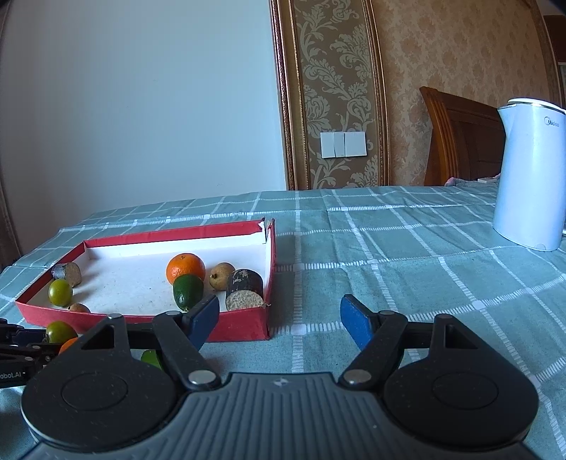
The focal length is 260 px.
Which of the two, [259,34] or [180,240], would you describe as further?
[259,34]

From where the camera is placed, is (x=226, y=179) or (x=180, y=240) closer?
(x=180, y=240)

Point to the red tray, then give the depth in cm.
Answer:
[244, 327], 19.6 cm

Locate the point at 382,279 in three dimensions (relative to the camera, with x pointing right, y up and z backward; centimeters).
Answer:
(11.0, -4.8, -26.9)

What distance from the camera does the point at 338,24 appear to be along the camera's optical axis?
0.714m

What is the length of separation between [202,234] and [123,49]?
87.0 centimetres

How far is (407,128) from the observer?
0.960 metres

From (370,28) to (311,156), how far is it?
0.589 metres

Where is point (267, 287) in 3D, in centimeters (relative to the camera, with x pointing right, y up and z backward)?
(-1.0, -4.3, -21.9)

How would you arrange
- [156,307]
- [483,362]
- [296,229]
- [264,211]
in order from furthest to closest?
[264,211] > [296,229] > [156,307] > [483,362]

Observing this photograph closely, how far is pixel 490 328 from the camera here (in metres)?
0.169

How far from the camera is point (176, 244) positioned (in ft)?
1.198

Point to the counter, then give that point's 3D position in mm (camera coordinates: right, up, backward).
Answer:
[407, 268], at (147, -38, -281)

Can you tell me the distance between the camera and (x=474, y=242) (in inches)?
12.54

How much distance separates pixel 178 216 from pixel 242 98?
519 mm

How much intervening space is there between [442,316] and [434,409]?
0.161 feet

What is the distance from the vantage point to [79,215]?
0.825 m

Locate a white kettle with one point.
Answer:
[530,173]

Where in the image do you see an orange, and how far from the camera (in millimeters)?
(185, 267), 266 millimeters

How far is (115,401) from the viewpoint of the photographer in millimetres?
41

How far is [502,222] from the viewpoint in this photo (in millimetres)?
324
